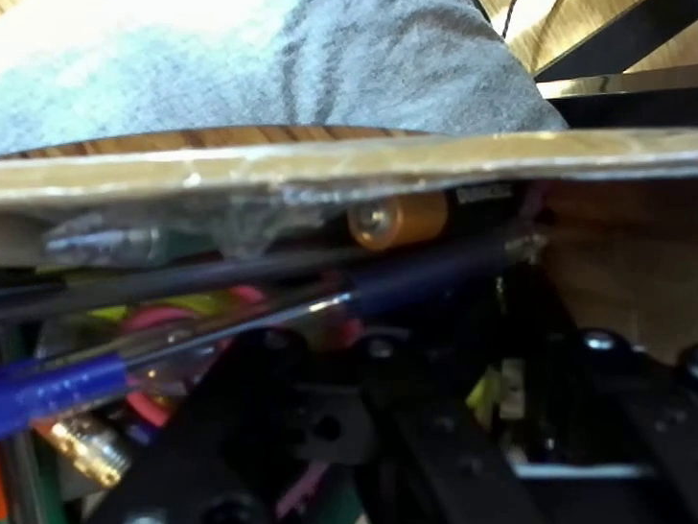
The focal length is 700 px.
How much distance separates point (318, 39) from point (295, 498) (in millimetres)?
615

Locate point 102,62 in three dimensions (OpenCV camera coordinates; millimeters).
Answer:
(-222, -180, 634)

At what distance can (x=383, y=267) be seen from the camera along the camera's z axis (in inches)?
5.22

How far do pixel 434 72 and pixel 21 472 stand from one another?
0.63 m

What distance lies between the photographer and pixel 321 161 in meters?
0.10

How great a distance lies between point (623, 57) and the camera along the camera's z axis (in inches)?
46.16

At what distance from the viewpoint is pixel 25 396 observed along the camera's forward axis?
0.12 m

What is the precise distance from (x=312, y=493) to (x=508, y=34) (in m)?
1.26

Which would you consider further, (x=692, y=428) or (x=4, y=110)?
(x=4, y=110)

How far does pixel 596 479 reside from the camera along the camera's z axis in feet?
0.31

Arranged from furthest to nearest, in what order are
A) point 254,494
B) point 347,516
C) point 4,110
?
point 4,110, point 347,516, point 254,494

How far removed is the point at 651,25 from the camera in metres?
1.19

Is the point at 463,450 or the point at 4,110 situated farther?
the point at 4,110

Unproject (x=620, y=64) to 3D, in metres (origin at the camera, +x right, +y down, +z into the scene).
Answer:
(0.458, -0.333, 1.164)

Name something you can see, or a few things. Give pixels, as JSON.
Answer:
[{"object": "battery", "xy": [400, 221]}]

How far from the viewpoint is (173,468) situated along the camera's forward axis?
3.76 inches

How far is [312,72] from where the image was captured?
67.0cm

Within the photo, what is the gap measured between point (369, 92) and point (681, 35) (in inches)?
30.79
